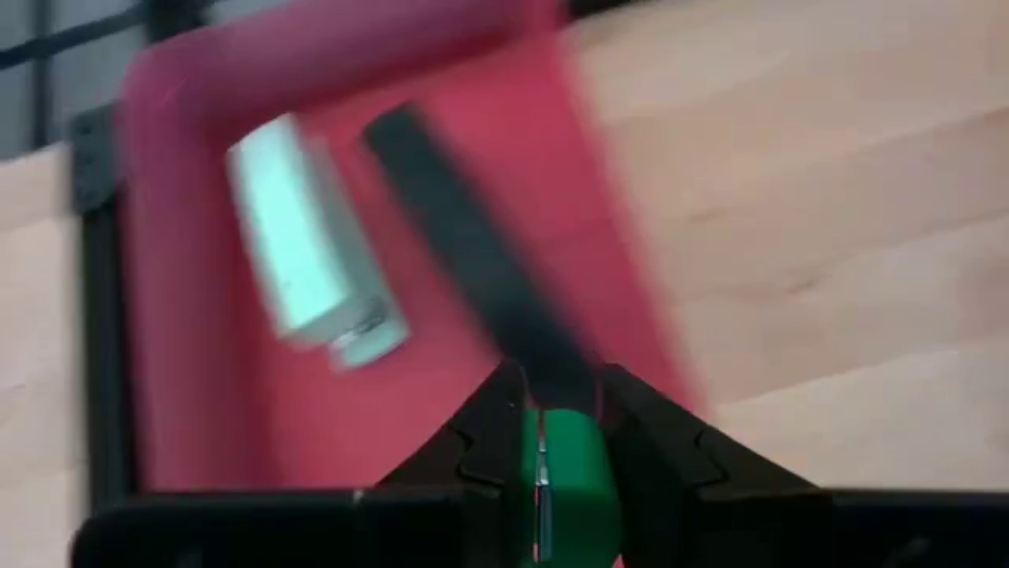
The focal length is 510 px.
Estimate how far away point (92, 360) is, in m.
0.24
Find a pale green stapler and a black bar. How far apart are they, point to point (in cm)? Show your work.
Pale green stapler: at (300, 237), depth: about 20.4 cm
Black bar: at (457, 237), depth: about 19.3 cm
Offset in the image plane: about 6.4 cm
Depth offset = 20.4 - 19.3 = 1.1 cm
Total distance = sqrt(offset in the image plane^2 + depth offset^2) = sqrt(6.4^2 + 1.1^2) = 6.5 cm
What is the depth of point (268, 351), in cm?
24.9
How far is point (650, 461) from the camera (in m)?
0.07
